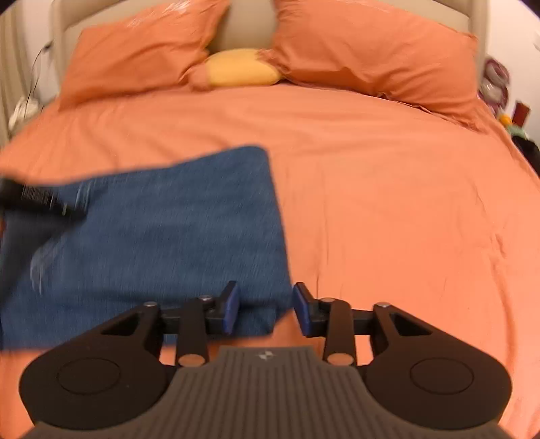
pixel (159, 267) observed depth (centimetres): 20.6
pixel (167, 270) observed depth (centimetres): 20.4
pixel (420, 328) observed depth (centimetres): 6.8
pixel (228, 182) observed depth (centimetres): 27.4
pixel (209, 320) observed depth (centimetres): 9.0
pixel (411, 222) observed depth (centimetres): 26.0
